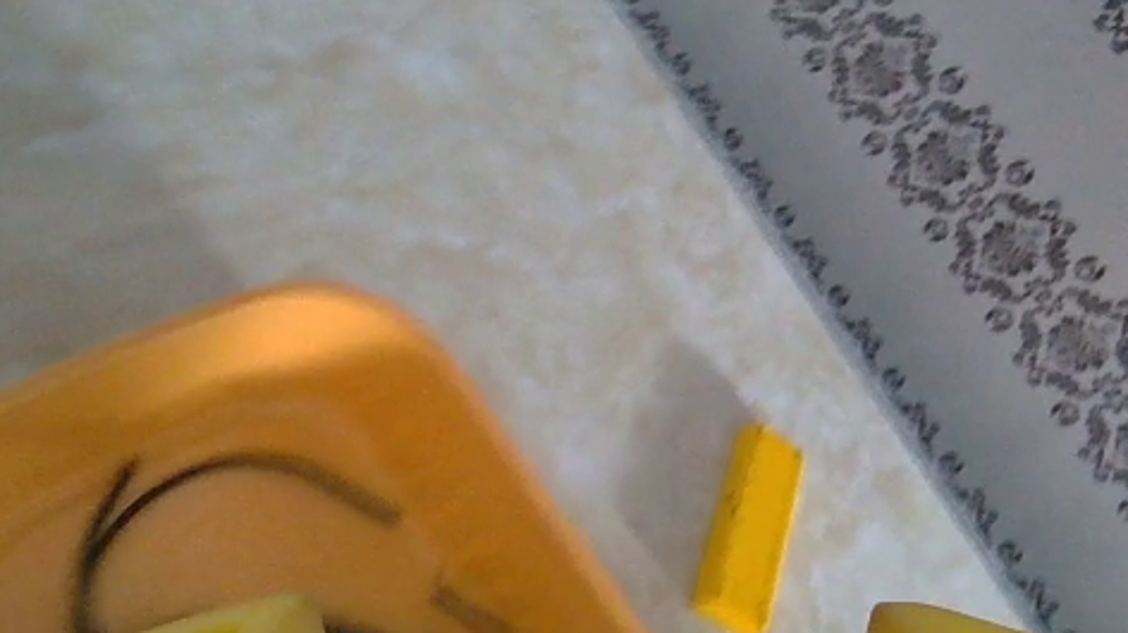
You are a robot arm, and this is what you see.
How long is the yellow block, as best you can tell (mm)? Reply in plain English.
Tip to tip, the yellow block measures about 92 mm.
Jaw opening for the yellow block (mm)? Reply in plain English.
The real-world width of the yellow block is close to 33 mm.
